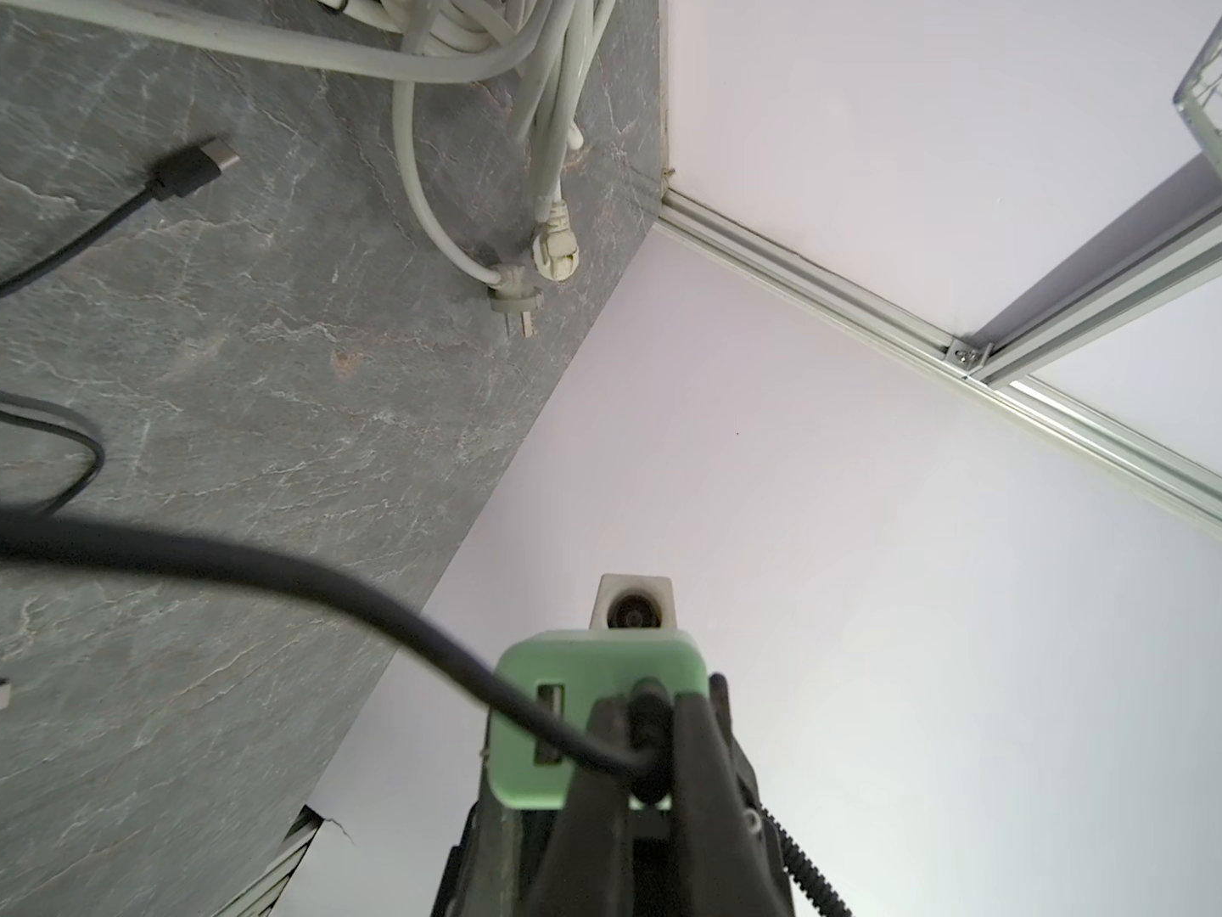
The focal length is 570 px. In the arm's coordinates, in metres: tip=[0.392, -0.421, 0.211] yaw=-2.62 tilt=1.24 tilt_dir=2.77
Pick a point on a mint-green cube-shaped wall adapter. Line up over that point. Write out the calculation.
Mint-green cube-shaped wall adapter: at (588, 667)
Spot straight below the gripper: (563, 679)
Offset right in the image ≈ 0.003 m
Offset up in the image ≈ -0.001 m
Image right, in the arm's axes = (cos(yaw), sin(yaw)) = (cos(-2.62), sin(-2.62)) = (-0.867, -0.498)
Image up, in the arm's axes = (-sin(yaw), cos(yaw)) = (0.498, -0.867)
Move = offset right × image right + offset up × image up = 0.003 × (-0.867, -0.498) + (-0.001) × (0.498, -0.867) = (-0.003, -0.001) m
Target = tip + move = (0.392, -0.421) + (-0.003, -0.001) = (0.389, -0.422) m
Distance to move = √((-0.003)² + (-0.001)²) = 0.003 m
Lined up already (within 0.02 m)? 0.003 < 0.02, so yes
